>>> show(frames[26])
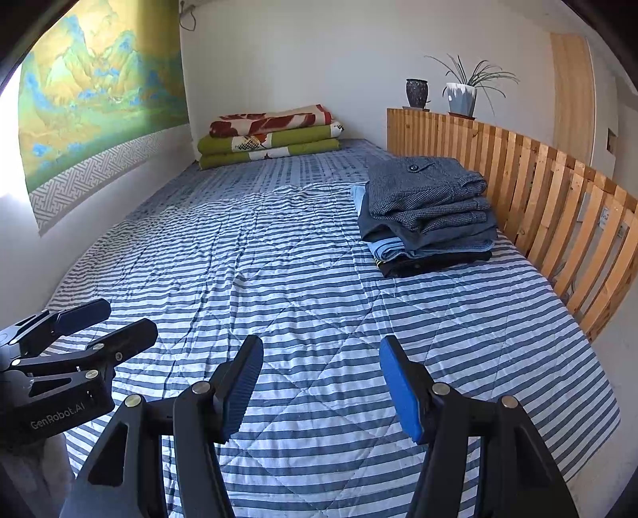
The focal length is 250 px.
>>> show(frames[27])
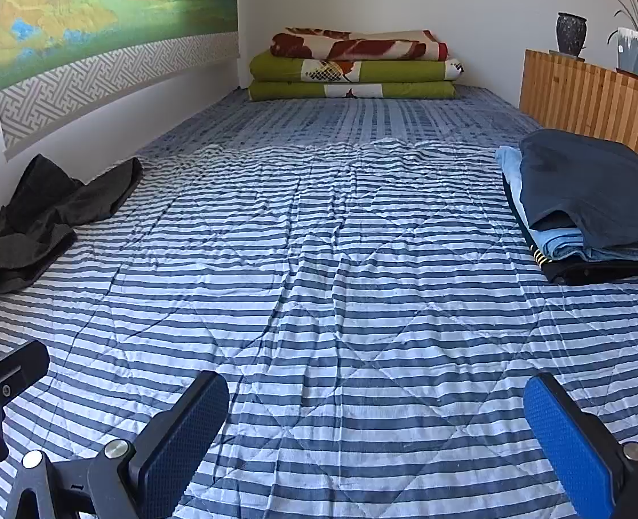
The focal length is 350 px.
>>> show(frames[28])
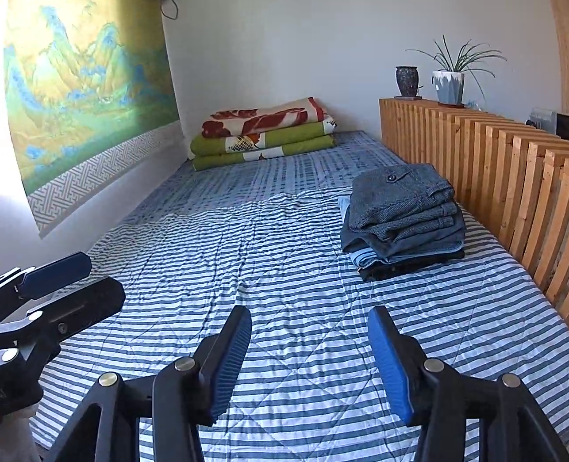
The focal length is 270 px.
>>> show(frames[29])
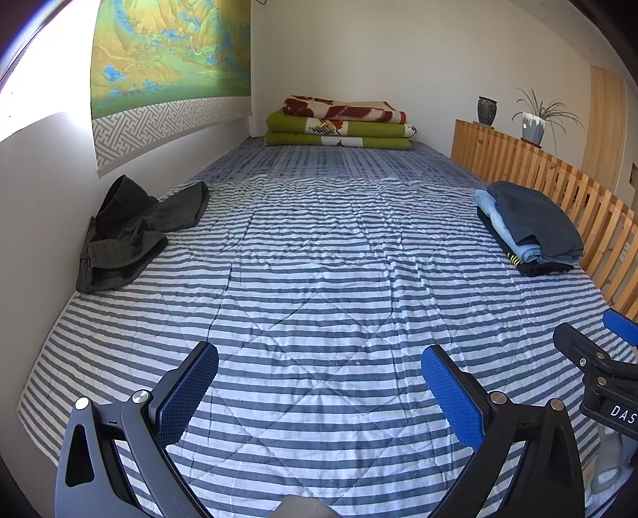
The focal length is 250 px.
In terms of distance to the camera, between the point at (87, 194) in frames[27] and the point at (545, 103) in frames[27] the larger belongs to the point at (545, 103) in frames[27].
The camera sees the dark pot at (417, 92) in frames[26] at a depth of 98.0 centimeters.
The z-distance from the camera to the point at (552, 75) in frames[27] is 97.5 centimeters.
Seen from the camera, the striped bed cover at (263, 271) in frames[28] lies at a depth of 57.2 centimeters.
